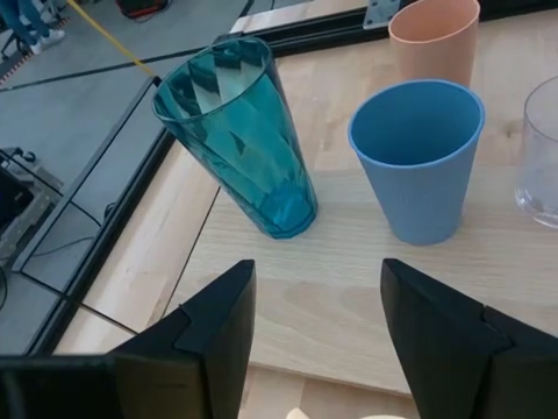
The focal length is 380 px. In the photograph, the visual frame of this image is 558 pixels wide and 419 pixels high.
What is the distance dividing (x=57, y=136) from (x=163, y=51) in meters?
1.069

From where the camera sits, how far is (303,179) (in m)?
0.317

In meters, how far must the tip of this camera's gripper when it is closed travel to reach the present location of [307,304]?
0.199

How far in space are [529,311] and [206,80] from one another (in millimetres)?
281

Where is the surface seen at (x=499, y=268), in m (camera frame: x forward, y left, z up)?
(0.264, -0.158, -0.042)

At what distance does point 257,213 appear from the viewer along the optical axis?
31.8 centimetres

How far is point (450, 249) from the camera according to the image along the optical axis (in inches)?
11.27

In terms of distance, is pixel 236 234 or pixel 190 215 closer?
pixel 236 234

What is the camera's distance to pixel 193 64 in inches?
11.27

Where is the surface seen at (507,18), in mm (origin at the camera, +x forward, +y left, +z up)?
(503, -310, 260)

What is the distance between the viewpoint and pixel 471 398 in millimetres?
63

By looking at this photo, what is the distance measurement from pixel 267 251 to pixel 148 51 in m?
3.382

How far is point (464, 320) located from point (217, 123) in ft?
0.644

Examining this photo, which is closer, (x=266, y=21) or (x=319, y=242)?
(x=319, y=242)

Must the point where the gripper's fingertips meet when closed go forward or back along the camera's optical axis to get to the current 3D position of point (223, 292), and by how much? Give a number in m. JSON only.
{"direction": "back", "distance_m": 0.027}

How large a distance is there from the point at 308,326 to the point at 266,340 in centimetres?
3.5

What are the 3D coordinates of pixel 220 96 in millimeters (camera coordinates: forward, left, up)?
(301, 47, 90)

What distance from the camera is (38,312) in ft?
5.485

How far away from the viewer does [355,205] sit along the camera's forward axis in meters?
0.345

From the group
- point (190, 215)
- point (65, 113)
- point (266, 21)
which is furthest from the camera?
point (65, 113)

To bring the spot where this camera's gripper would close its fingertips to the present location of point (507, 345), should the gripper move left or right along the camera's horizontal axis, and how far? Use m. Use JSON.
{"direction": "right", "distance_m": 0.024}

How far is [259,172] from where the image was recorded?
279mm

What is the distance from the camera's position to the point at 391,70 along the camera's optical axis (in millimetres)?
523

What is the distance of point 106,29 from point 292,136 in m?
4.539

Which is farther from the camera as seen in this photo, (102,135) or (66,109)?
(66,109)

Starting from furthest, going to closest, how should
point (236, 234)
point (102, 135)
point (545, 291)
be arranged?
1. point (102, 135)
2. point (236, 234)
3. point (545, 291)

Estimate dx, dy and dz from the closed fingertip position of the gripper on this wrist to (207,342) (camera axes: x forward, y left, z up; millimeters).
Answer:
(-47, 24, -2)
